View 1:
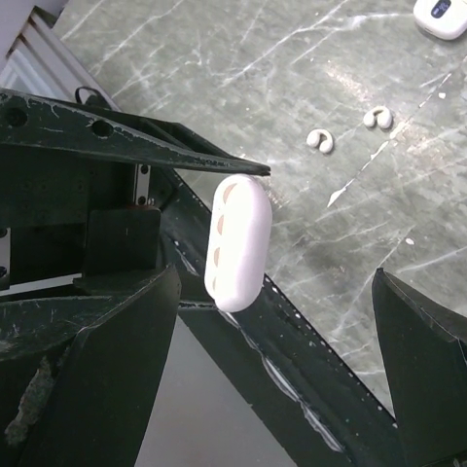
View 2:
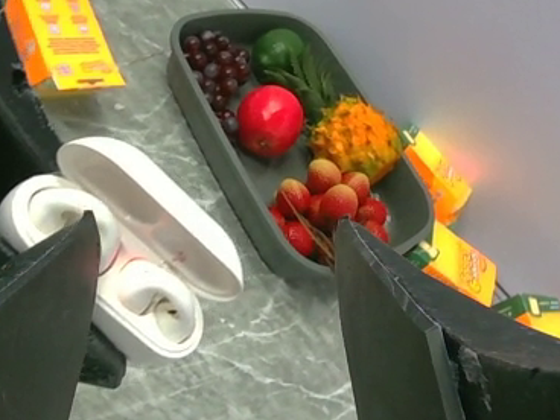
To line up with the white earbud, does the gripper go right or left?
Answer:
Left
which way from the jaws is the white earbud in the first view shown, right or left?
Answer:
Right
